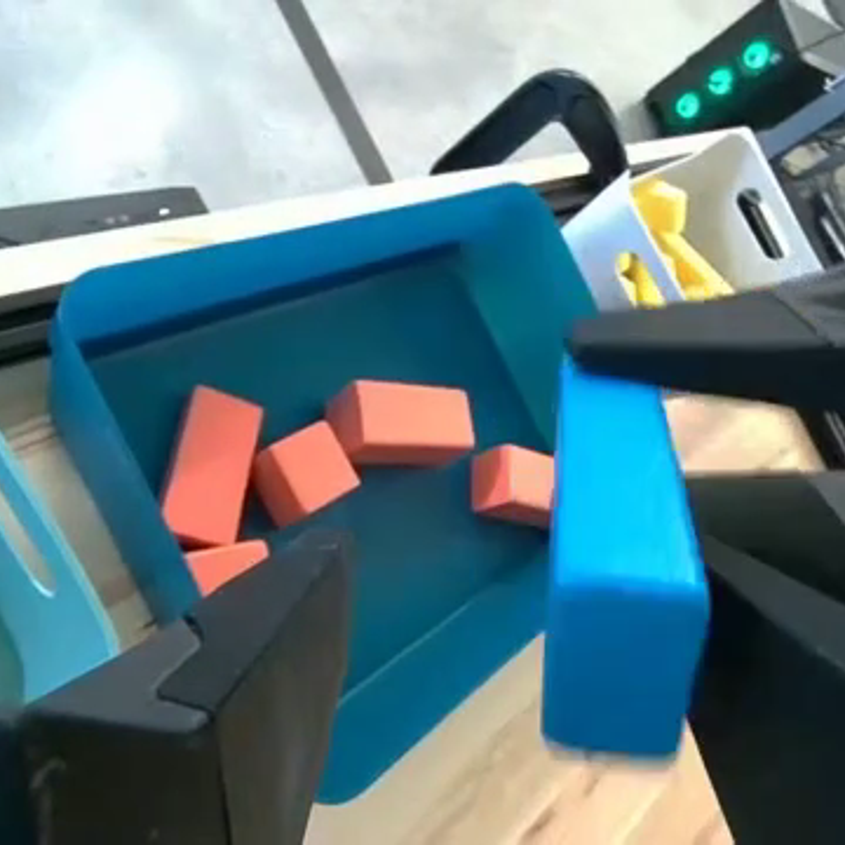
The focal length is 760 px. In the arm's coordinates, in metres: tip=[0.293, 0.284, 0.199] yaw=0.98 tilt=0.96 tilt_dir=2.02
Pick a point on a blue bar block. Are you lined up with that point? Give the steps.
Blue bar block: at (618, 562)
Spot straight below the gripper: (516, 562)
Error right in the image ~ -0.009 m (as if seen from straight overhead; perspective puts the point's pixel right of the landing spot)
Error up in the image ~ -0.008 m
Image right, in the arm's axes = (cos(yaw), sin(yaw)) = (cos(0.98), sin(0.98)) = (0.557, 0.830)
Image up, in the arm's axes = (-sin(yaw), cos(yaw)) = (-0.830, 0.557)
Move = error right * image right + error up * image up = -0.009 * (0.557, 0.830) + (-0.008) * (-0.830, 0.557) = (0.002, -0.012) m
Target = tip + move = (0.293, 0.284) + (0.002, -0.012) = (0.295, 0.272) m
Distance to move = sqrt(0.002**2 + (-0.012)**2) = 0.012 m
Lined up (within 0.02 m)? 0.012 < 0.02, so yes
